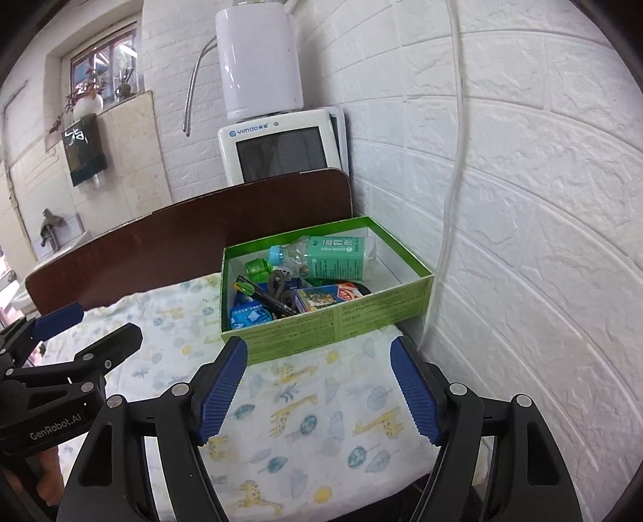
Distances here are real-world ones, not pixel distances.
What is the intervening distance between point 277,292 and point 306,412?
16.3 centimetres

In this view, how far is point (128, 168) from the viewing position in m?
0.649

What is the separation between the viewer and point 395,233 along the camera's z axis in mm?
378

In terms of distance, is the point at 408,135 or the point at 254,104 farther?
the point at 254,104

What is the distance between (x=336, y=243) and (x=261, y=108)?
0.310 m

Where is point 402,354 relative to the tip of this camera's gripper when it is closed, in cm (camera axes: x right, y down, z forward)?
(3.4, -0.2, -3.0)

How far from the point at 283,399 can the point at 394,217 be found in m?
0.301

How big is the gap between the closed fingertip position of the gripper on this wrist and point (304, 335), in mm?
163

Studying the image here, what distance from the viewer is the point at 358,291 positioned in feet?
1.090

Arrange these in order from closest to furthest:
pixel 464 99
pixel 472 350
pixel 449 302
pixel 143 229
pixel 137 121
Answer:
pixel 464 99 → pixel 472 350 → pixel 449 302 → pixel 143 229 → pixel 137 121

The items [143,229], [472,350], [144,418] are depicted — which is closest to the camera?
[144,418]

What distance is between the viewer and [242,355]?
103 mm

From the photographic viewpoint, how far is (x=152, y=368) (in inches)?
11.34

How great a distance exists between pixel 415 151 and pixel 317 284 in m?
0.229

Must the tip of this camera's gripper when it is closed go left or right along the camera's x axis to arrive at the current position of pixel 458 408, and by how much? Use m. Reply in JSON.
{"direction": "right", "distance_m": 0.043}

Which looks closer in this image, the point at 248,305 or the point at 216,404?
the point at 216,404

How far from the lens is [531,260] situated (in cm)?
15.7

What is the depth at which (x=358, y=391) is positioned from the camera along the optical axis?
9.82 inches

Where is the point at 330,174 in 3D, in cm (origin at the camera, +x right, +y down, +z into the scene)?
(1.9, -17.4, 40.5)

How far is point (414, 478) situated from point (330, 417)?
11.0 centimetres

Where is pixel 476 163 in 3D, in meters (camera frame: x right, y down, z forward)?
(0.151, -0.107, 0.186)

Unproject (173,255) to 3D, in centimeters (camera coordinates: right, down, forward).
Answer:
(-26.5, -3.4, 39.2)

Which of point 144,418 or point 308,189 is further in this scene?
point 308,189

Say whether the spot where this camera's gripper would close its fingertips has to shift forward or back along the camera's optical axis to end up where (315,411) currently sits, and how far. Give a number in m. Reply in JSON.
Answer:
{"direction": "forward", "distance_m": 0.106}

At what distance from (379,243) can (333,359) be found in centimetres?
23.4

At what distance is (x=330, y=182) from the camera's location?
1.358ft

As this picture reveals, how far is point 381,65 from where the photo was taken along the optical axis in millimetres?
246
